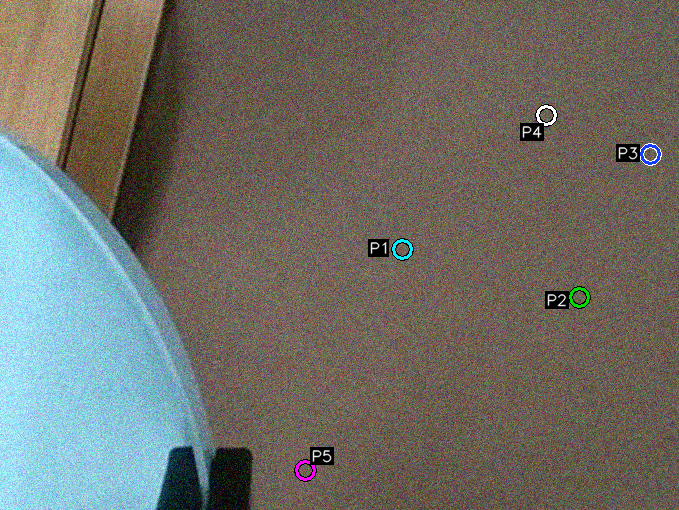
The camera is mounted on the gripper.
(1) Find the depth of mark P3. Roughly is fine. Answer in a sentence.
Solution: I'd say 18 in.
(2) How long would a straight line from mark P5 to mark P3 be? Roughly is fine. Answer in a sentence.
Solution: I'd say 11 in.
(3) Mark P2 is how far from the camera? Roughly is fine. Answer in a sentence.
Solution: Its depth is about 18 in.
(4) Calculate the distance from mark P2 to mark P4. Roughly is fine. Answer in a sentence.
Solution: My estimate is 4 in.
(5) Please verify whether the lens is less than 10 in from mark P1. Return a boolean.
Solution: false
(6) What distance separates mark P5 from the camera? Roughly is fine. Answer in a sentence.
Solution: The camera is 19 in from mark P5.
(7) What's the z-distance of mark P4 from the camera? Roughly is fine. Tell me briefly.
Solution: 18 in, roughly.
